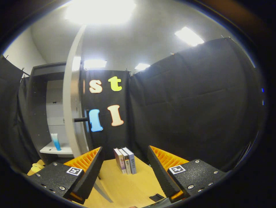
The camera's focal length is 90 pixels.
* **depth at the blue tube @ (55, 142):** 14.0 in
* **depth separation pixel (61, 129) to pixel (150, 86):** 21.8 in
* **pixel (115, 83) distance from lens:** 52.2 in
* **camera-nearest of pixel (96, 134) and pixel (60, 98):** Pixel (60, 98)
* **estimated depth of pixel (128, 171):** 20.2 in
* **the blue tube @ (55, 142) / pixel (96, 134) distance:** 24.8 in
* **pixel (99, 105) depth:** 43.7 in
